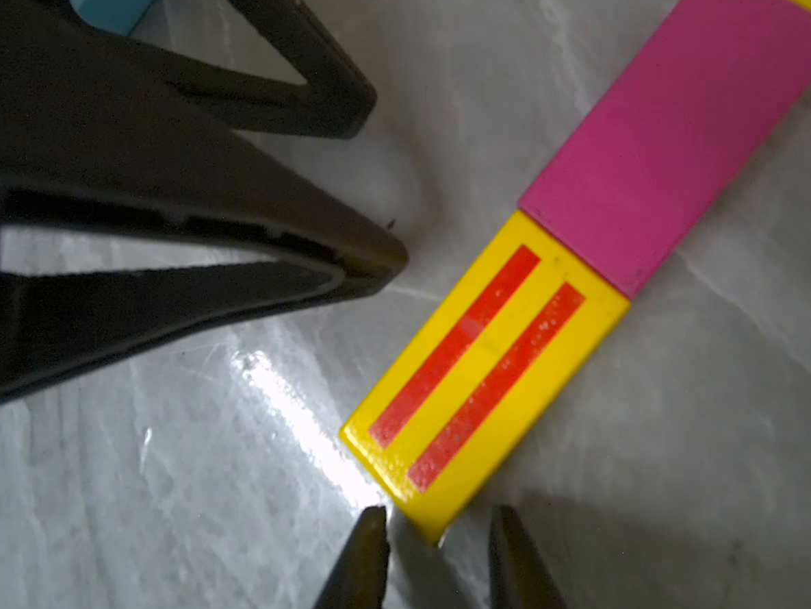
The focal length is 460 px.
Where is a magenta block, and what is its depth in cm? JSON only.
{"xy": [737, 51], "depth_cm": 8.8}
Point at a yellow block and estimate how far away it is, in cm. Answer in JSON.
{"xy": [532, 310], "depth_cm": 9.0}
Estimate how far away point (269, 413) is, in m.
0.115
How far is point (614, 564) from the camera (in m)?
0.094
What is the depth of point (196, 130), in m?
0.053
